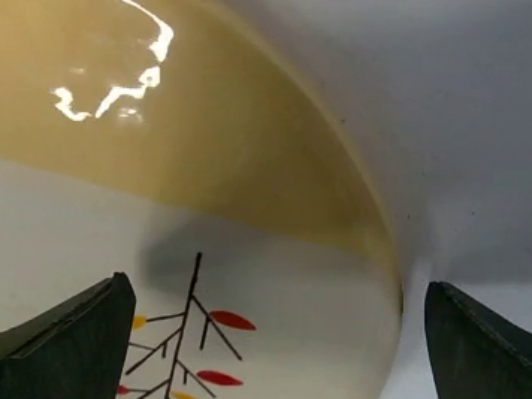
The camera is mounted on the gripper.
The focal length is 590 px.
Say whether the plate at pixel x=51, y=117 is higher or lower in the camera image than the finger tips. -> Higher.
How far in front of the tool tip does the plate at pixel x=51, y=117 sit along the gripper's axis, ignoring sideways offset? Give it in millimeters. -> 27mm.
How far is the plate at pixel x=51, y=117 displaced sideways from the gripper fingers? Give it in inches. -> Left 2.2in.
